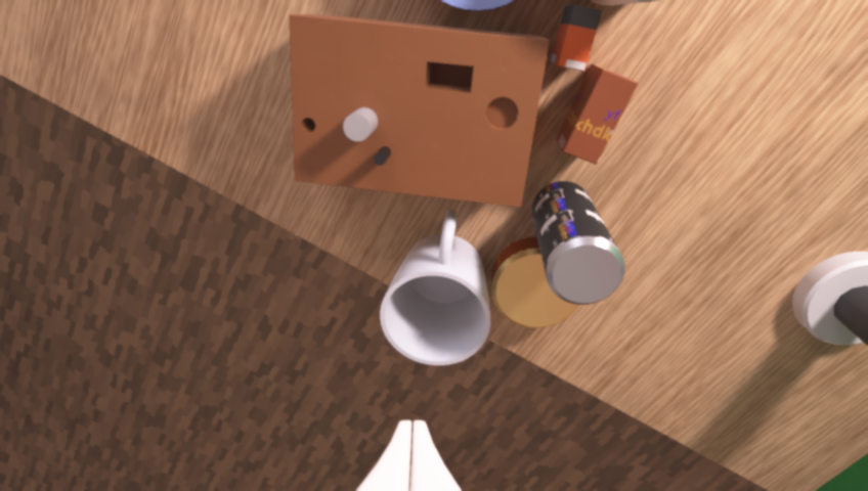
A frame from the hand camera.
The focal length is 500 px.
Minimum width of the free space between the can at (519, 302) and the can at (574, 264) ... 0.4 cm
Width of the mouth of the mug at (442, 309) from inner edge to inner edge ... 8.5 cm
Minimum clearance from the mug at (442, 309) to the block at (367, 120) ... 2.1 cm
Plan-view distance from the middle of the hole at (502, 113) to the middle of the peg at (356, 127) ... 10.0 cm
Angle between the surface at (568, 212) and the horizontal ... 90°
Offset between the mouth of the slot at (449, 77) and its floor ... 3.0 cm
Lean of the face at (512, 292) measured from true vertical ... 90°
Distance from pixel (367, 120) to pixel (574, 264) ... 17.2 cm
